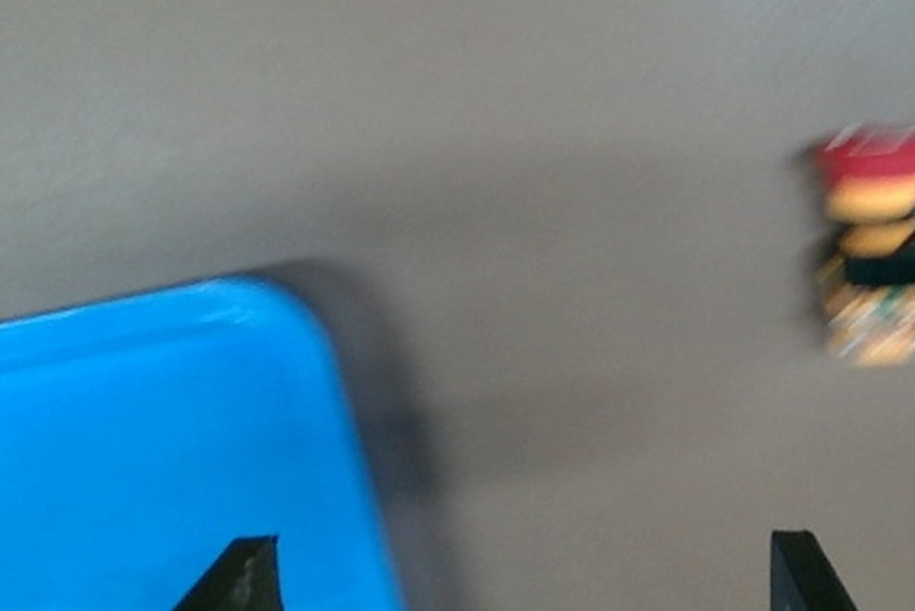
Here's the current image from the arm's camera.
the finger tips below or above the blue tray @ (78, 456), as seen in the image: Below.
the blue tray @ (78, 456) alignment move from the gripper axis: 20 centimeters to the left; 5 centimeters down.
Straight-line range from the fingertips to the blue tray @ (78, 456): 27 centimeters.
